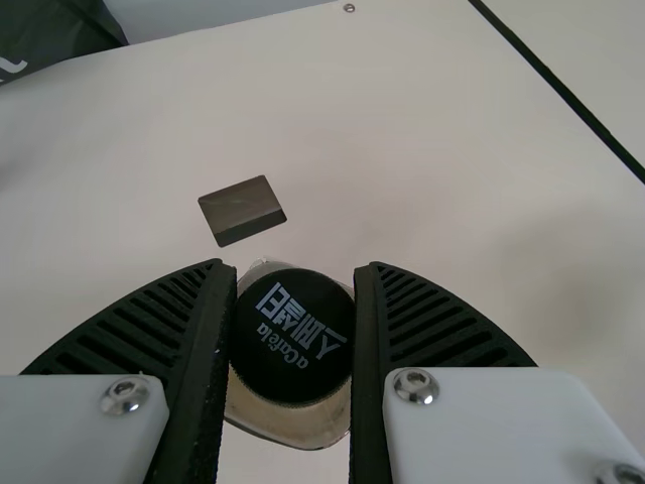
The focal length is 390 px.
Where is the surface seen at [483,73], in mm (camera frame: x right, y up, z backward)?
(184, 187, -447)

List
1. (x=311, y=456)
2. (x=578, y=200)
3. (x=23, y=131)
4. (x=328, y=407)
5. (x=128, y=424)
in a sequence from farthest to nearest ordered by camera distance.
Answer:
(x=578, y=200) → (x=23, y=131) → (x=311, y=456) → (x=328, y=407) → (x=128, y=424)

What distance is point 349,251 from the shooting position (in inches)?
12.97

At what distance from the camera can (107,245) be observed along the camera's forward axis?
12.05 inches

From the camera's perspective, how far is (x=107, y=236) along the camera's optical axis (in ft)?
1.01

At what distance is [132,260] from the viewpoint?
30.3 centimetres

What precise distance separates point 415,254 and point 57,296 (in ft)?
0.92

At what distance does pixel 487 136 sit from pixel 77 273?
395mm

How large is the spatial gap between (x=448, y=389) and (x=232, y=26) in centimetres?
46.3

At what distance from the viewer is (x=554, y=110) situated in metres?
0.43

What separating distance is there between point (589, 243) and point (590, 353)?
0.10 m

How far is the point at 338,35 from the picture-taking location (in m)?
0.45

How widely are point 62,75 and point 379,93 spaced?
0.31 meters

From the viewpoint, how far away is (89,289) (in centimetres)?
29.0

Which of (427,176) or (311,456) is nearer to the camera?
(311,456)

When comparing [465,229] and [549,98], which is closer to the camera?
[465,229]

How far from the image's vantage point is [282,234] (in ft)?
1.08

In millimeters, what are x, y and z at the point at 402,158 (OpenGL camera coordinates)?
(77, 74, -379)

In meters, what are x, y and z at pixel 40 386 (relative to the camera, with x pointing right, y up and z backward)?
(-0.049, -0.026, -0.067)

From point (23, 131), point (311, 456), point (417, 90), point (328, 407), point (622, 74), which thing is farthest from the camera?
point (622, 74)

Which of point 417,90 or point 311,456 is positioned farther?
point 417,90

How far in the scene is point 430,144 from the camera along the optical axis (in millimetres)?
391

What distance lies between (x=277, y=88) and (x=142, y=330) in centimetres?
35.3
